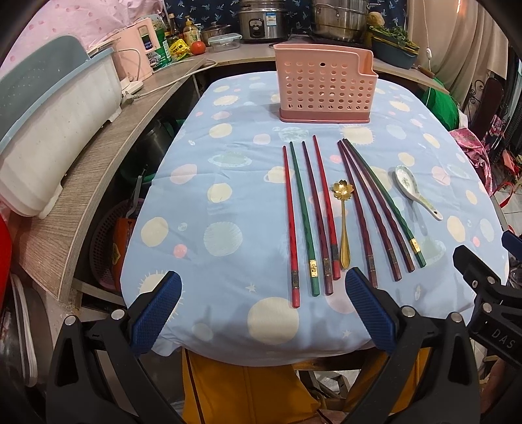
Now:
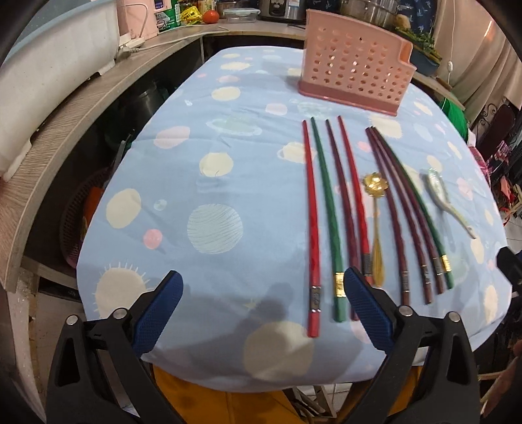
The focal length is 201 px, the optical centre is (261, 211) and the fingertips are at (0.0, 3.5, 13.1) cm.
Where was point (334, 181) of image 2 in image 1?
[308, 193]
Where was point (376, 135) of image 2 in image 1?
[347, 145]
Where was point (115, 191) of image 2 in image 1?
[146, 220]
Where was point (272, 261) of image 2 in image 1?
[264, 257]
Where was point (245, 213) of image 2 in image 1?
[243, 226]
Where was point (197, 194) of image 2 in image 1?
[208, 216]
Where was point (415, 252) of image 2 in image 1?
[381, 239]
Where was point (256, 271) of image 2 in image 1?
[253, 264]
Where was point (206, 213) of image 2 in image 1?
[216, 229]
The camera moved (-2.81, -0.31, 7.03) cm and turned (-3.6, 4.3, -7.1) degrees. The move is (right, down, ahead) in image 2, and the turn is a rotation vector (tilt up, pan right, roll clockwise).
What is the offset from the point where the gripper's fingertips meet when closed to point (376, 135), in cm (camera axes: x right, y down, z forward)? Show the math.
In image 1: (347, 145)
Lens distortion: too large to triangulate
Estimated depth ≈ 23.7 cm
Right of the camera ≈ 16.4 cm
Down from the camera ≈ -10.9 cm
Offset = (right, down, depth) − fingertips = (16.4, -10.9, 23.7) − (0.0, 3.5, 13.1) = (16.4, -14.4, 10.6) cm
Would the fingertips close on that exact spot? no
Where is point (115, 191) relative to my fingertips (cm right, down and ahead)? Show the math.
In image 1: (146, 220)
Lens distortion: too large to triangulate
Estimated depth ≈ 18.1 cm
Right of the camera ≈ -16.4 cm
Down from the camera ≈ -2.2 cm
Offset = (right, down, depth) − fingertips = (-16.4, -2.2, 18.1) − (0.0, 3.5, 13.1) = (-16.4, -5.7, 5.0) cm
Would the fingertips close on that exact spot? no
